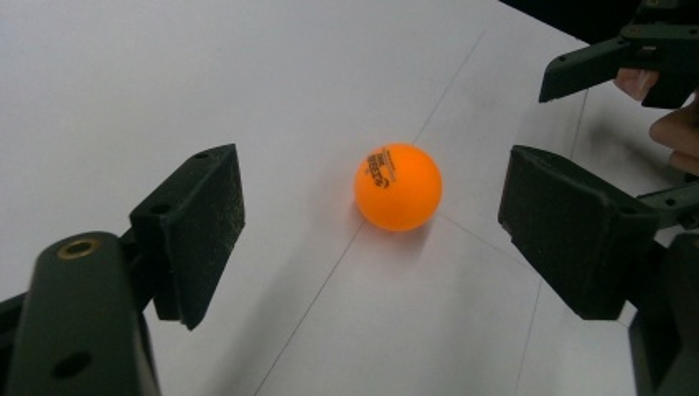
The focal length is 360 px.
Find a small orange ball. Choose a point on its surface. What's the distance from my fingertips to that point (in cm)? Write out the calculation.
Where the fingertips would meet: at (364, 182), depth ≈ 10.8 cm
Small orange ball: at (396, 177), depth ≈ 14.8 cm
Forward = object depth - fingertip depth = 14.8 - 10.8 = 4.0 cm
Right of the fingertips ≈ 1.5 cm
Down from the fingertips ≈ -0.4 cm
Straight-line distance = √(forward² + right² + down²) = √(4.0² + 1.5² + (-0.4)²) = 4.3 cm
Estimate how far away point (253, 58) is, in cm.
21.8
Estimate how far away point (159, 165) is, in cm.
16.7
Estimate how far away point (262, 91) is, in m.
0.206
